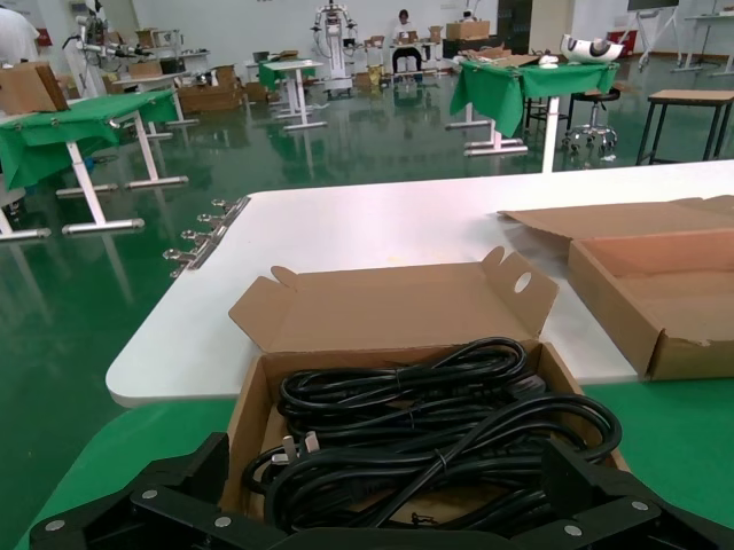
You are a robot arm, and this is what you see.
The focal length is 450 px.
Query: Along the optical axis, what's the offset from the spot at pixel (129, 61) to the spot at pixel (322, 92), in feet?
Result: 4.8
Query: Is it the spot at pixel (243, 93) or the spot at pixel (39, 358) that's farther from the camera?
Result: spot at pixel (243, 93)
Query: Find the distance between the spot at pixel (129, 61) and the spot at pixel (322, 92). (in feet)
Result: 8.9
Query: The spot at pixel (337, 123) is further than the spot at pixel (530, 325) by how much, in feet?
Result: 18.1
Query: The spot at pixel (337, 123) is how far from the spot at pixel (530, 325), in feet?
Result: 19.3
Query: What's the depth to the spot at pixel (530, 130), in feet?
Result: 15.8
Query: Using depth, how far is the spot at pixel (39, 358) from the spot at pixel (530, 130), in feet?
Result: 15.5
